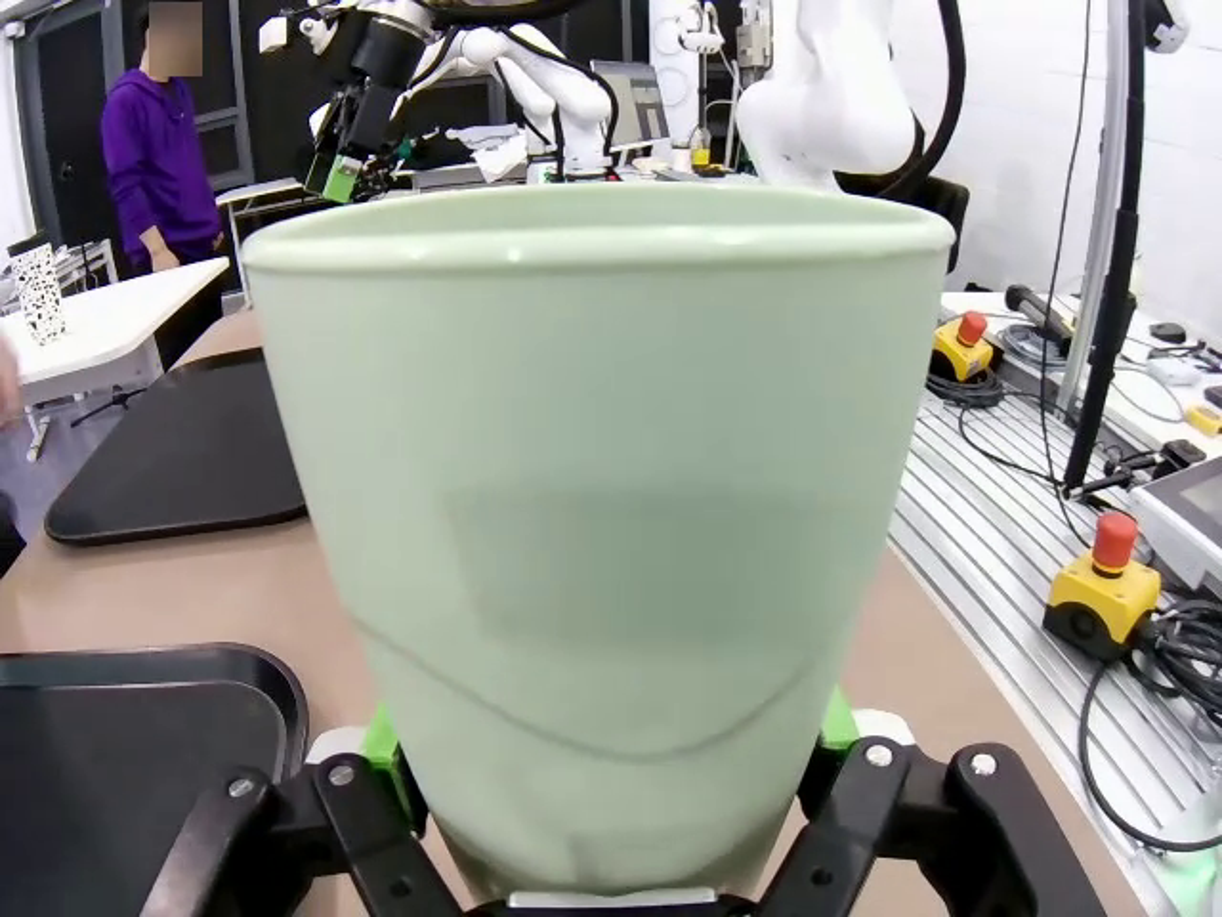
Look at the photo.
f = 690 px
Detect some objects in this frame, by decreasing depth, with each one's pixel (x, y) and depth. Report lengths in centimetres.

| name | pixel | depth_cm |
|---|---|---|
| white table | [243, 201] | 386.7 |
| computer monitor | [636, 90] | 276.6 |
| red emergency stop button | [972, 325] | 85.2 |
| white table | [107, 342] | 82.0 |
| white patterned cup | [33, 270] | 79.3 |
| white table | [1131, 402] | 74.0 |
| black tray | [205, 447] | 50.8 |
| red emergency stop button | [1116, 535] | 43.3 |
| black tray | [105, 757] | 24.4 |

